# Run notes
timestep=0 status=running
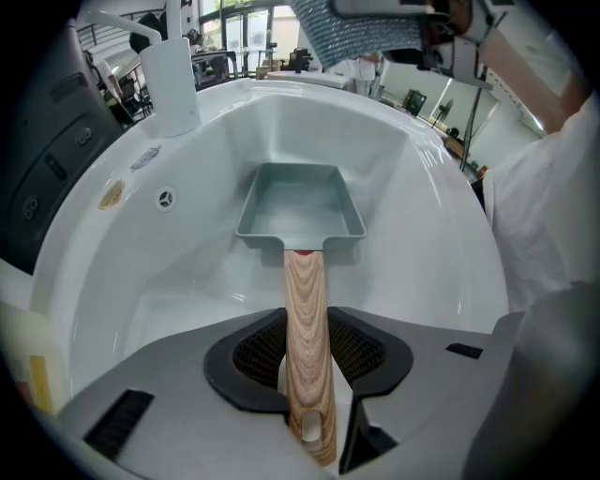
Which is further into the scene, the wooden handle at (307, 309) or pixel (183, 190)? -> pixel (183, 190)
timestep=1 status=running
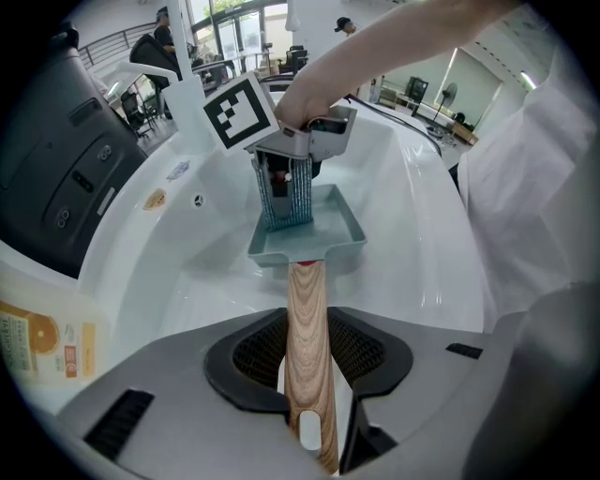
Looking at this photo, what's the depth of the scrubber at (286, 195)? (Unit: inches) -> 7.2
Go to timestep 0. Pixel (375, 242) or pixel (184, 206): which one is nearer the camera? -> pixel (184, 206)
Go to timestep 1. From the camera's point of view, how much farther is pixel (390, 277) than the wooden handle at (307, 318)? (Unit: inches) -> 3.5
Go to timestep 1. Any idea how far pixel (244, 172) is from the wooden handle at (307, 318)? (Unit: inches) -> 10.8
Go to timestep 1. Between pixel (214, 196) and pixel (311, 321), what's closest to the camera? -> pixel (311, 321)
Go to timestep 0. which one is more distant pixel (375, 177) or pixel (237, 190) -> pixel (375, 177)
